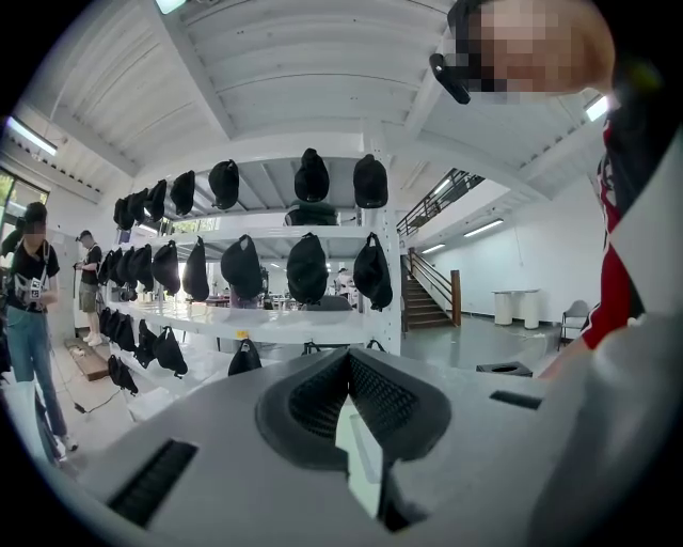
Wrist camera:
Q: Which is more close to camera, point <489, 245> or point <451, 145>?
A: Point <451, 145>.
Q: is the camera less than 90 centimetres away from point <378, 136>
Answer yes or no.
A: No.
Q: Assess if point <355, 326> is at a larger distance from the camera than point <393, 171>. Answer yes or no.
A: No.
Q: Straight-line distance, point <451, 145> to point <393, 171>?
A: About 289 centimetres.
